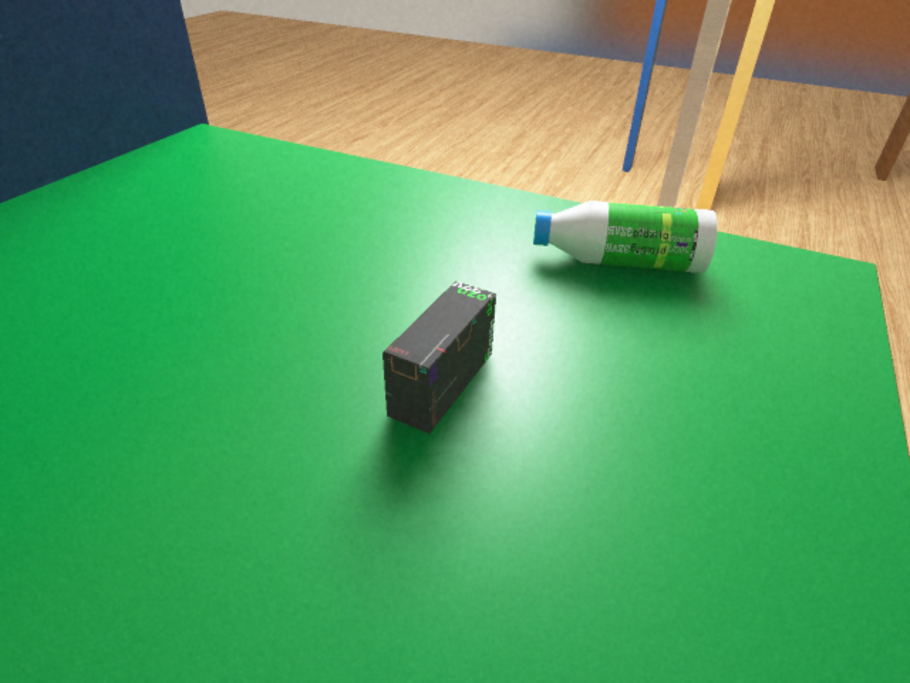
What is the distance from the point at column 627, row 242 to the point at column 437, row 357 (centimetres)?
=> Roughly 24 cm.
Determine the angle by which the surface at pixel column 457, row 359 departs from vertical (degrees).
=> Roughly 0°.
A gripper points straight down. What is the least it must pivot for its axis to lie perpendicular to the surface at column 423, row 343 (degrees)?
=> Roughly 0°.
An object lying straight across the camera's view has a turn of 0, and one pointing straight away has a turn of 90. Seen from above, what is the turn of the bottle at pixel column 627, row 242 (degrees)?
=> Roughly 8°.
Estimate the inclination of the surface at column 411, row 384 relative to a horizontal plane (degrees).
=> Roughly 90°.
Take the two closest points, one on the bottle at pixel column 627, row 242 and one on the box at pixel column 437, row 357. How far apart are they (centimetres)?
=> Roughly 13 cm.
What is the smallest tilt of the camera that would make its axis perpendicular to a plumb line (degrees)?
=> Roughly 38°.
